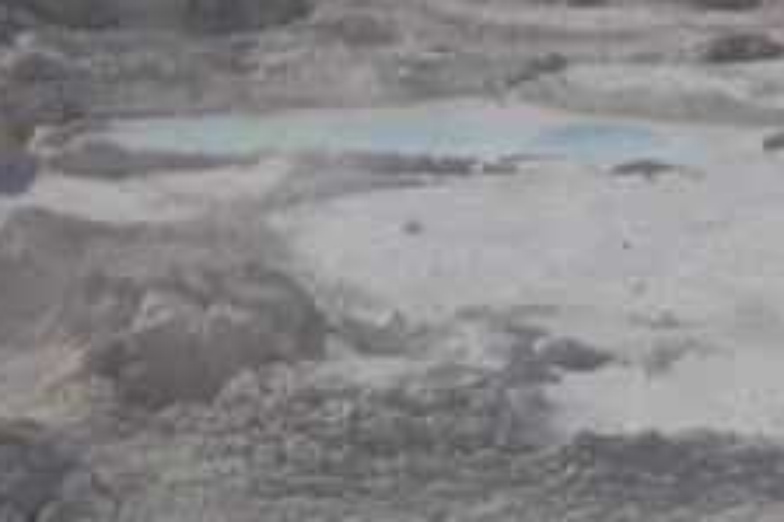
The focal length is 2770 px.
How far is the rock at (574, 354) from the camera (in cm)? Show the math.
Endpoints: (534, 354), (612, 354)
Actual size ≈ 24.5 cm
Size in the image = 612 − 534 = 78 px
Distance = focal length × actual size / size in the image = 2770 × 24.5 / 78 = 870.1 cm
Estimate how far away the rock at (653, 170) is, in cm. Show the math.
Endpoints: (607, 172), (700, 172)
Actual size ≈ 39.3 cm
Size in the image = 700 − 607 = 93 px
Distance = focal length × actual size / size in the image = 2770 × 39.3 / 93 = 1170.5 cm
